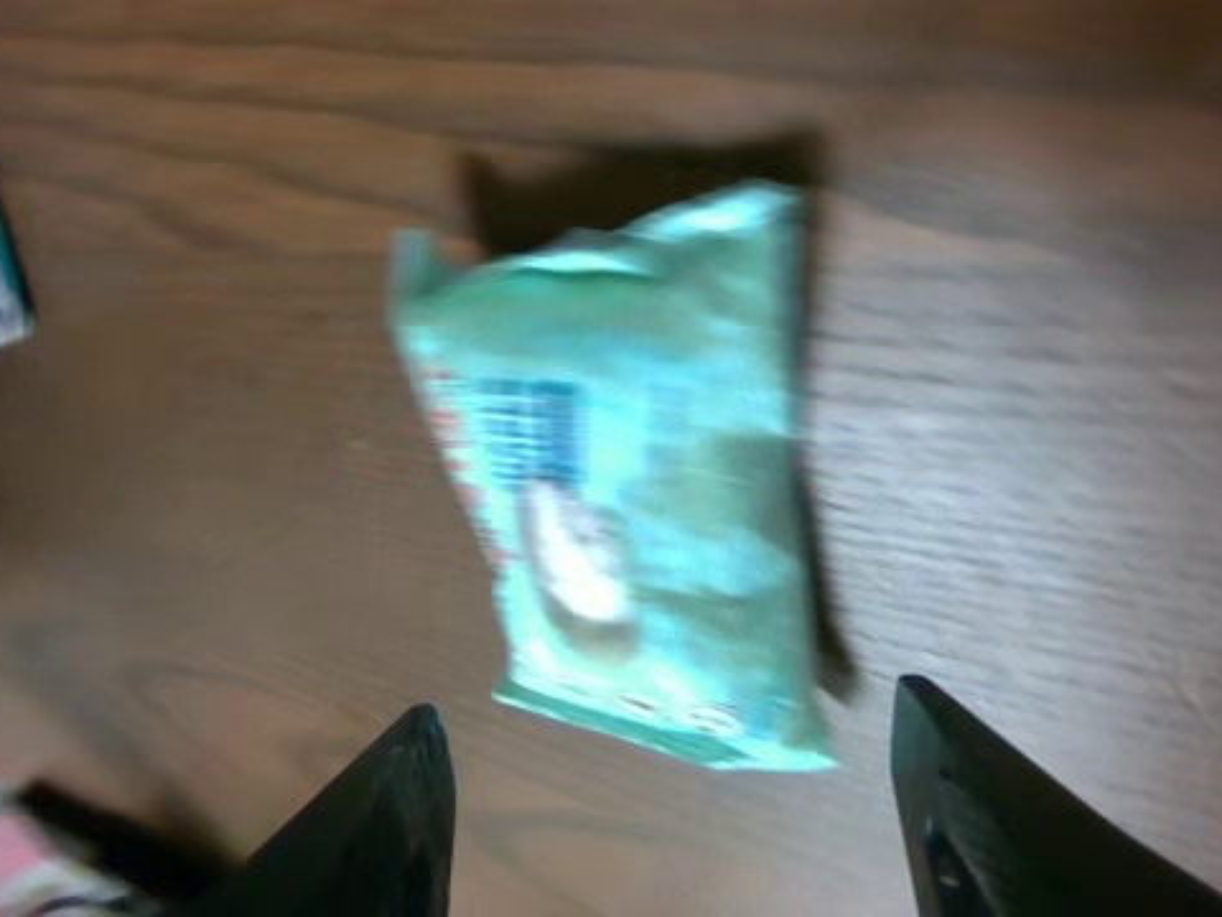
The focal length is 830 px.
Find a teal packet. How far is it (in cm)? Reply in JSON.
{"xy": [599, 352], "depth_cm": 13.3}
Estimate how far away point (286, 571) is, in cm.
26.8
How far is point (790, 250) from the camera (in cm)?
13.6
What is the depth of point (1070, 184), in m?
0.115
